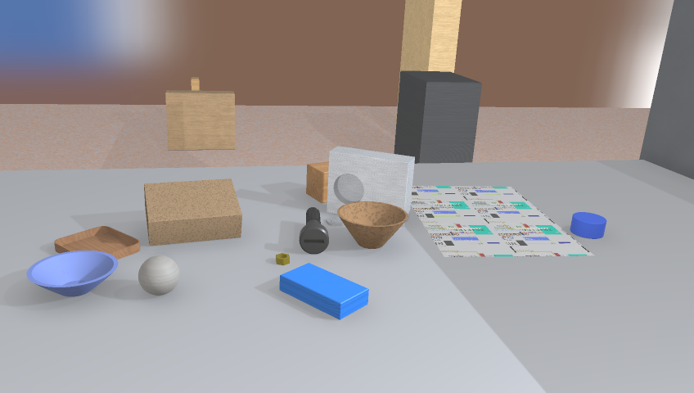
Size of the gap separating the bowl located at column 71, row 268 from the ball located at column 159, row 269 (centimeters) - 2.5 cm
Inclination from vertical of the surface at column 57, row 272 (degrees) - 48°
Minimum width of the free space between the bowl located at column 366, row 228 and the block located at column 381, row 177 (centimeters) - 3.4 cm
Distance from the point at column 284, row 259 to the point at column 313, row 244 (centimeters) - 4.8 cm
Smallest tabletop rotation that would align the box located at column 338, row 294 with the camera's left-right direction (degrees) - 40°
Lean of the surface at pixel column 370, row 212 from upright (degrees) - 34°
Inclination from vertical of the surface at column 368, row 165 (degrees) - 0°
